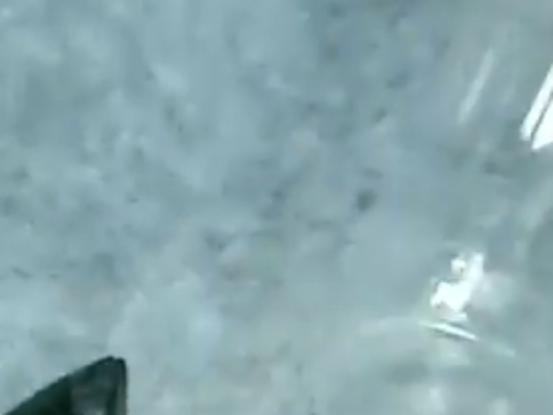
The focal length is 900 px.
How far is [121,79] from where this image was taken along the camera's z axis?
0.365 ft

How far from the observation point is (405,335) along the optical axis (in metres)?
0.127

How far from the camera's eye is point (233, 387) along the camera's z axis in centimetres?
13.3

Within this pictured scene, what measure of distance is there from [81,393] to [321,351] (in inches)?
1.42

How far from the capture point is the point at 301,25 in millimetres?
108

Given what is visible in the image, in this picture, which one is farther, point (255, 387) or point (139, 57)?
point (255, 387)

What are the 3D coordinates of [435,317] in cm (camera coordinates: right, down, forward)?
(2.2, 1.5, 12.6)

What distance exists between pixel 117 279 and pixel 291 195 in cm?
2.8

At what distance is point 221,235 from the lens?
121 millimetres

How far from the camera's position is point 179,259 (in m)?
0.123

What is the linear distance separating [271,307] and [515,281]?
1.29 inches

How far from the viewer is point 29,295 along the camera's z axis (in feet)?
0.415

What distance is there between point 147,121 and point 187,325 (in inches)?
1.24

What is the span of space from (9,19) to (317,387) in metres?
0.067

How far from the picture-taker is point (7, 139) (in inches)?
4.54

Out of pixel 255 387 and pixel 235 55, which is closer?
pixel 235 55

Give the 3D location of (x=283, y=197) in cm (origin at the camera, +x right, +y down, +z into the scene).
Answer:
(0.1, -0.1, 11.8)

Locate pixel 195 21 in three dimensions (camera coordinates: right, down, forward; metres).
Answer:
(-0.010, -0.022, 0.108)

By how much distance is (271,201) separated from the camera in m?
0.119

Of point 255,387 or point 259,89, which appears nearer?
point 259,89

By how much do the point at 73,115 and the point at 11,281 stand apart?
2.8 centimetres
